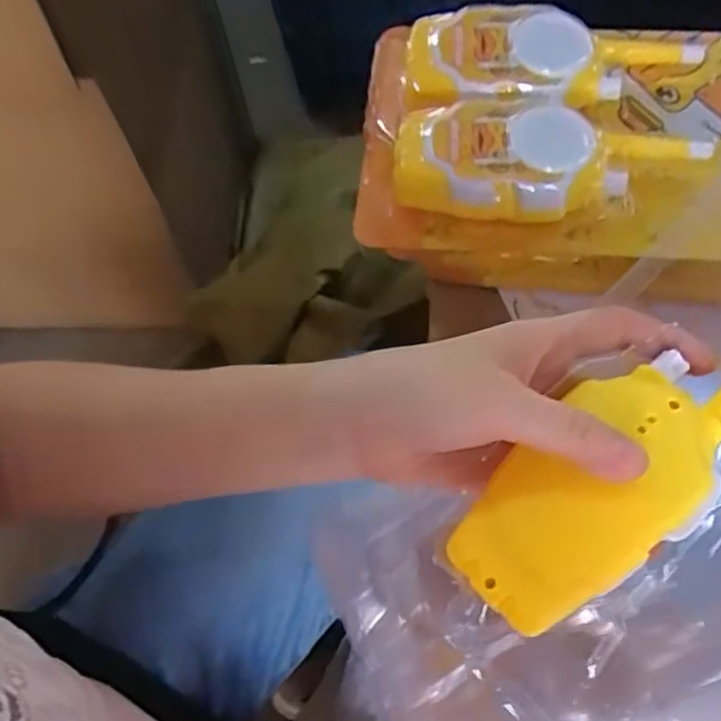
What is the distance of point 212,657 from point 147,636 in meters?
0.04

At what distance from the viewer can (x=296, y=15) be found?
1.10 m

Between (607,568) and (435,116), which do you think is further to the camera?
(435,116)

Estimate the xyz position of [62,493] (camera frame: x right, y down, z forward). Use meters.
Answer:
(-0.132, 0.062, 0.335)

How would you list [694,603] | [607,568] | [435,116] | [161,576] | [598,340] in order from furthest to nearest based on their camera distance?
[161,576]
[435,116]
[694,603]
[598,340]
[607,568]

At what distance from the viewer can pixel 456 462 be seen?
274 millimetres

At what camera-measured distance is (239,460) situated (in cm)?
29.9

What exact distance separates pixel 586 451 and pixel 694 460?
0.04 metres

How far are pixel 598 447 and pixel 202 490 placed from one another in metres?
0.18

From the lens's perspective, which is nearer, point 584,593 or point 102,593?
point 584,593

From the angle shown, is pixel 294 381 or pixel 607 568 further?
pixel 294 381

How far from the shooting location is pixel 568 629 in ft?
1.11

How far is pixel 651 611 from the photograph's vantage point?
0.33 metres

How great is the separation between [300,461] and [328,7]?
3.173 ft

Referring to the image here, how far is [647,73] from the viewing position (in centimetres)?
42.7

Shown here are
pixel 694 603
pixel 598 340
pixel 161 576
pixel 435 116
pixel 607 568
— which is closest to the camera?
pixel 607 568

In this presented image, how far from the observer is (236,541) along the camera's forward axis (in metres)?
0.43

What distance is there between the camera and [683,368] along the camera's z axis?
0.896 ft

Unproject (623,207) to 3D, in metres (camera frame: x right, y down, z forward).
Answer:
(0.146, -0.083, 0.386)

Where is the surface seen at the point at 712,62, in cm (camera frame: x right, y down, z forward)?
(21.8, -18.2, 43.1)

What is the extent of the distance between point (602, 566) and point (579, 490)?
0.091ft

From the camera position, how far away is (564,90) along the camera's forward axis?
397mm

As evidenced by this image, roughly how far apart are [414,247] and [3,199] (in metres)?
0.48
